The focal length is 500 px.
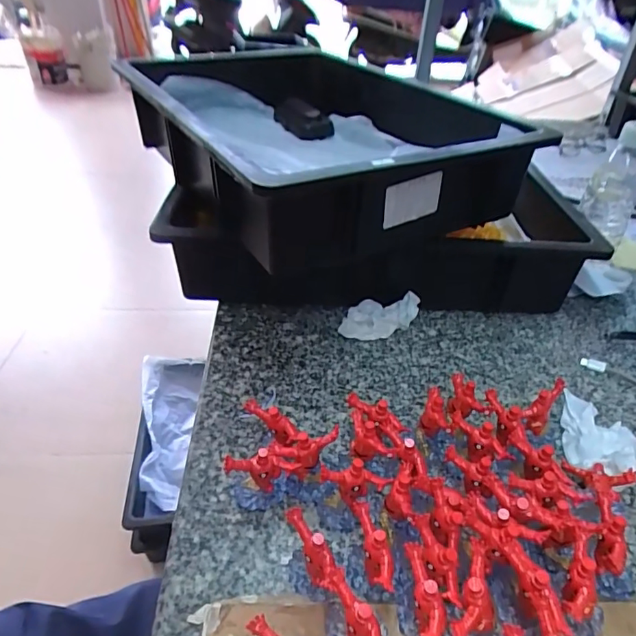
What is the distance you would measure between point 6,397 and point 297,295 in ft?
4.146

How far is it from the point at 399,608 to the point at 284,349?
25.0 centimetres

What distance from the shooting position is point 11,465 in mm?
1179

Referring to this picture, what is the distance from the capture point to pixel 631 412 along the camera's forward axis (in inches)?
17.32

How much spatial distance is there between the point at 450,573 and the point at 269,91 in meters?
0.626

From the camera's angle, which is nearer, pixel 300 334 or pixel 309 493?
pixel 309 493

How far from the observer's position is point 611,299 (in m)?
0.572

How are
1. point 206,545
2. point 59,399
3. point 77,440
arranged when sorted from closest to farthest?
1. point 206,545
2. point 77,440
3. point 59,399

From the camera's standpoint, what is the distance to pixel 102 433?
1.248 m

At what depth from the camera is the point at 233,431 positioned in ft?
1.322

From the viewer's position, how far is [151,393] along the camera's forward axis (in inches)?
45.31

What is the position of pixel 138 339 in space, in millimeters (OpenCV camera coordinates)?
(-582, 70, 1610)

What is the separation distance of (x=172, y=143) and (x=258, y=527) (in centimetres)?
36.2

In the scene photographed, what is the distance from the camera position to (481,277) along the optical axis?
1.675 ft

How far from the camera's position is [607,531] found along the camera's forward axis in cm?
30.0

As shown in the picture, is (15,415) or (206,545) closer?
(206,545)

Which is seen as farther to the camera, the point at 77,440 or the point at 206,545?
the point at 77,440

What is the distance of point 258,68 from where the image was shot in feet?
2.040

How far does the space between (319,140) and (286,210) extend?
37.0 cm

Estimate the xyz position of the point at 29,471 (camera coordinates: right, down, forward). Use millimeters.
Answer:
(-672, 357, 1160)

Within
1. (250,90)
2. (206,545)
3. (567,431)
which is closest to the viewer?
(206,545)

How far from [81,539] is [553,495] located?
3.620 ft

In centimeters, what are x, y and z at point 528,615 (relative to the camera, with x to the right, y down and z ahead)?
(12.2, 17.2, 28.7)
